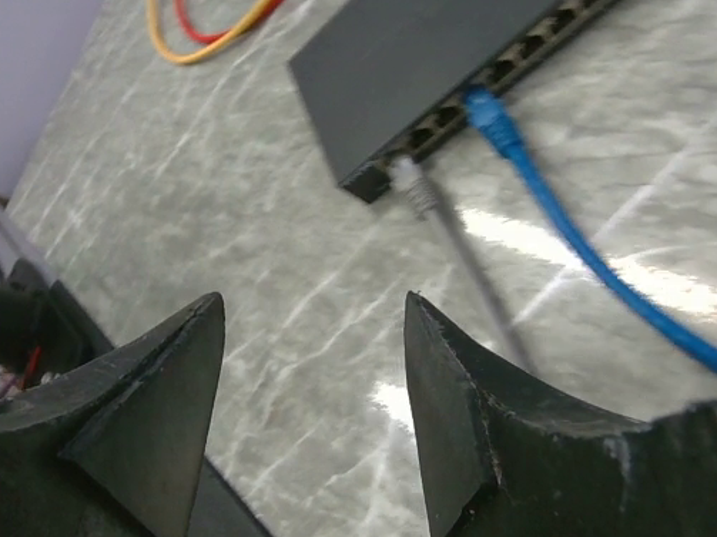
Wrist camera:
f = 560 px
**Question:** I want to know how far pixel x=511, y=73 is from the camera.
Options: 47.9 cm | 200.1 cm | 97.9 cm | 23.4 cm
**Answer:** 23.4 cm

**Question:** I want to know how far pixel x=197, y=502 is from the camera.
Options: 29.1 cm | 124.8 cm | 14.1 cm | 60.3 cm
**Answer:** 29.1 cm

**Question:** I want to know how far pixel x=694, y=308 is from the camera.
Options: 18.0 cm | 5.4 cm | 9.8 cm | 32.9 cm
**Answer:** 18.0 cm

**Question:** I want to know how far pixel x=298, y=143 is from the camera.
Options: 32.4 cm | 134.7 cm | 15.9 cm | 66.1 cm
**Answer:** 32.4 cm

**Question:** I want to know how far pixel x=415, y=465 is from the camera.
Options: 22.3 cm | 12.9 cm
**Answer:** 22.3 cm

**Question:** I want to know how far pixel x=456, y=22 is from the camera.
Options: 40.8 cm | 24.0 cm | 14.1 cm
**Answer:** 24.0 cm

